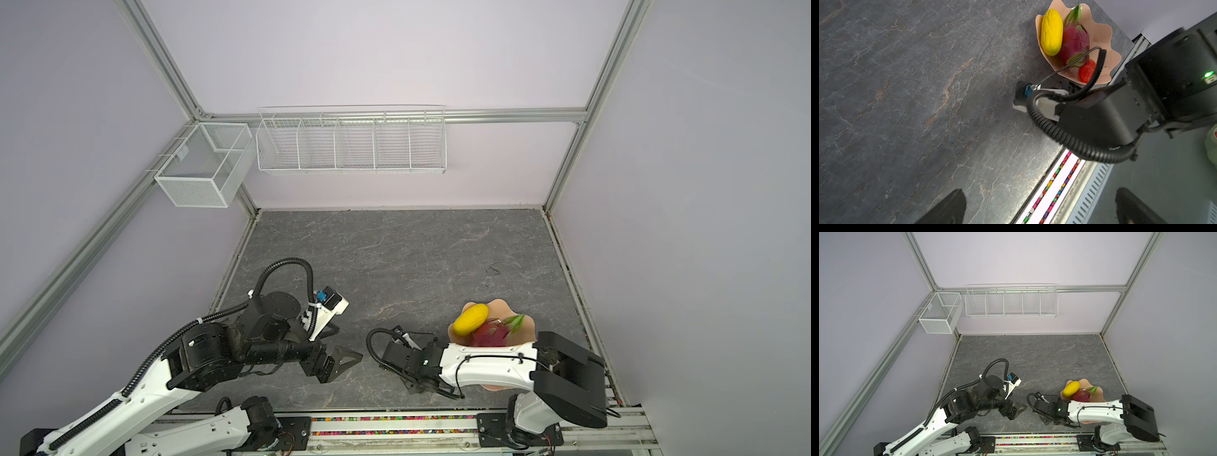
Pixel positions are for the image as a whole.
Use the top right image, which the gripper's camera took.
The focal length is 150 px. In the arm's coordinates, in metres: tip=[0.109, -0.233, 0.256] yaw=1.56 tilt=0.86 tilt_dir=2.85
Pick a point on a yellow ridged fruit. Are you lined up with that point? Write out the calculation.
Yellow ridged fruit: pixel (1051, 31)
Going straight down, the gripper lands at: (997, 180)
Offset right in the image ≈ 0.085 m
Offset up in the image ≈ 0.292 m
Image right, in the arm's axes = (cos(yaw), sin(yaw)) = (cos(1.56), sin(1.56)) = (0.011, 1.000)
Image up, in the arm's axes = (-sin(yaw), cos(yaw)) = (-1.000, 0.011)
Move = offset right × image right + offset up × image up = 0.085 × (0.011, 1.000) + 0.292 × (-1.000, 0.011) = (-0.291, 0.088) m
New position = tip + move = (0.109, -0.233) + (-0.291, 0.088) = (-0.182, -0.145) m
Distance to move = √((-0.291)² + 0.088²) = 0.304 m
Lined up (within 0.02 m)? 0.304 ≥ 0.02, so no
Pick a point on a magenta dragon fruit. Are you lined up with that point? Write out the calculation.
Magenta dragon fruit: pixel (1074, 41)
Going straight down, the gripper lands at: (997, 180)
Offset right in the image ≈ 0.149 m
Offset up in the image ≈ 0.289 m
Image right, in the arm's axes = (cos(yaw), sin(yaw)) = (cos(1.56), sin(1.56)) = (0.011, 1.000)
Image up, in the arm's axes = (-sin(yaw), cos(yaw)) = (-1.000, 0.011)
Move = offset right × image right + offset up × image up = 0.149 × (0.011, 1.000) + 0.289 × (-1.000, 0.011) = (-0.287, 0.152) m
New position = tip + move = (0.109, -0.233) + (-0.287, 0.152) = (-0.178, -0.081) m
Distance to move = √((-0.287)² + 0.152²) = 0.325 m
Lined up (within 0.02 m)? 0.325 ≥ 0.02, so no
